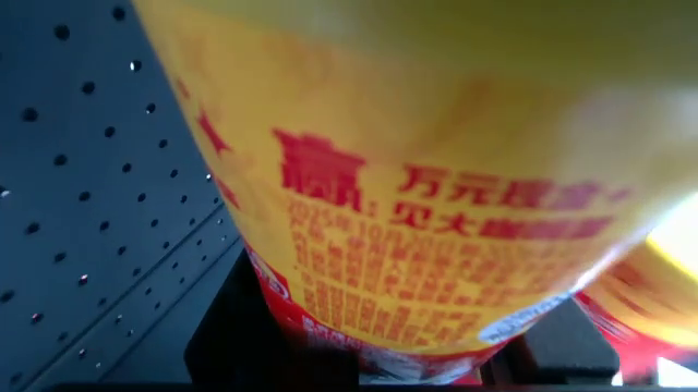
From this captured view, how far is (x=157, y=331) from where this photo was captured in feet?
0.831

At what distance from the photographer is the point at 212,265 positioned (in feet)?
0.957

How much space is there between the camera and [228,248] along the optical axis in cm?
30.6

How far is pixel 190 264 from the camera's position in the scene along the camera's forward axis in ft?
0.878

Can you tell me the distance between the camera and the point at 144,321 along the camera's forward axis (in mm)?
244

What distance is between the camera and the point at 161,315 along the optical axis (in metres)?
0.256

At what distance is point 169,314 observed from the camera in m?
0.260

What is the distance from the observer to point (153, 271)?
0.778ft
